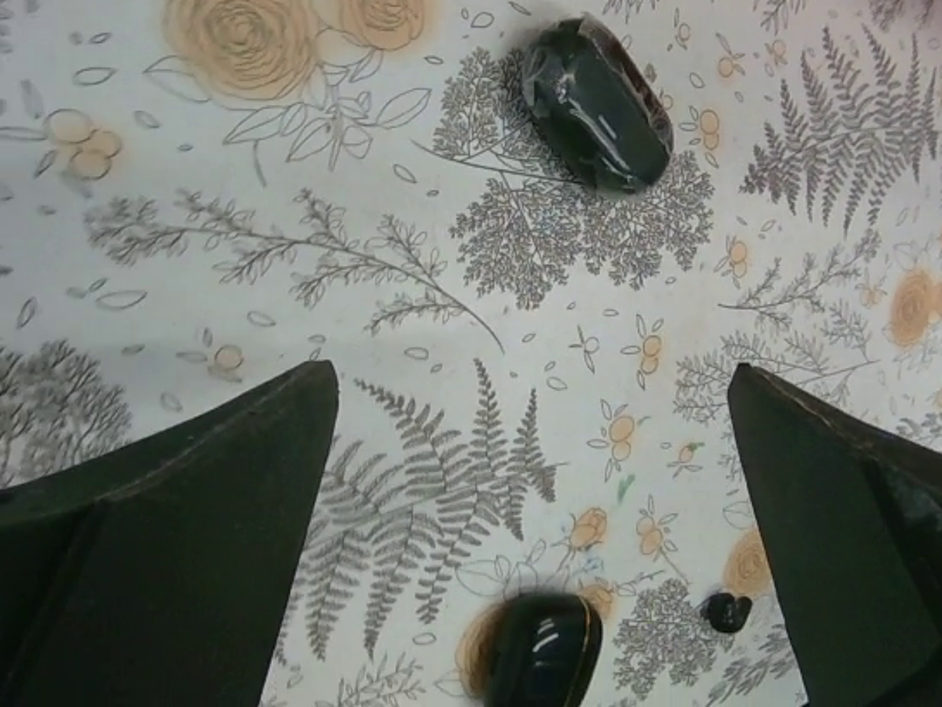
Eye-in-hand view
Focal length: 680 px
- the glossy black pebble-shaped case located at [597, 111] width (cm): 4.0
- max dimension of the glossy black pebble-shaped case located at [597, 111] (cm): 6.2
- depth at the glossy black pebble-shaped case located at [597, 111] (cm): 22.1
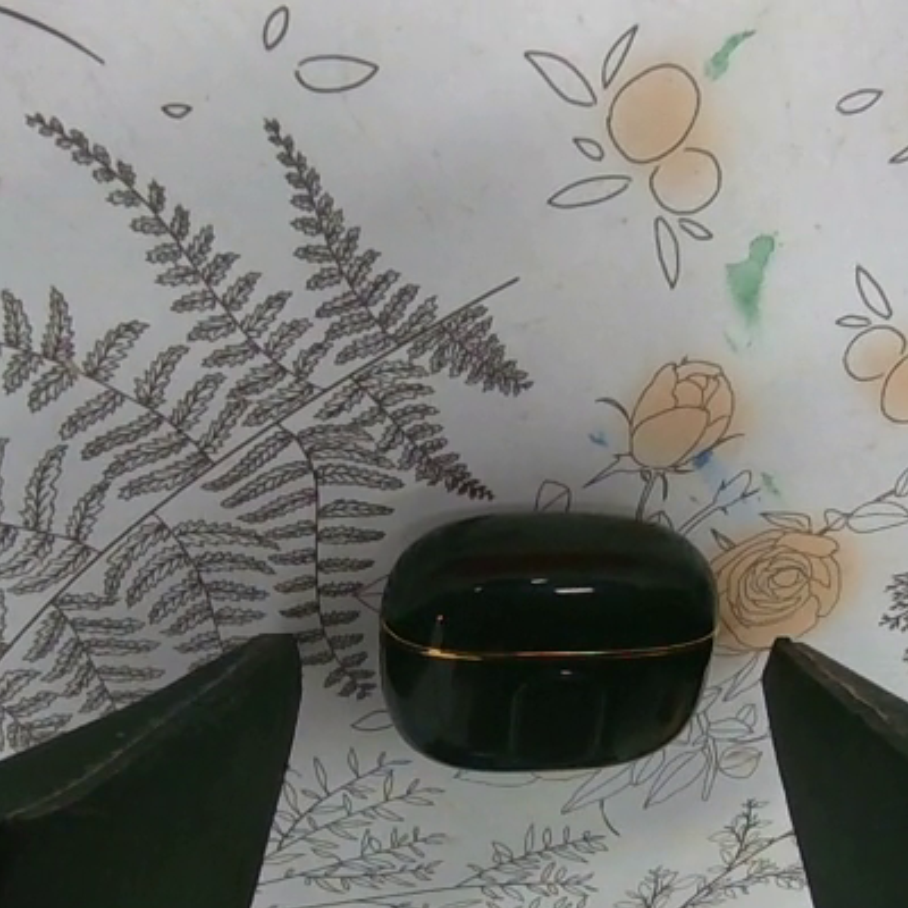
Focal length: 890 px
- the lid width (cm): 2.1
- max dimension of the lid (cm): 5.0
- depth at the lid (cm): 13.0
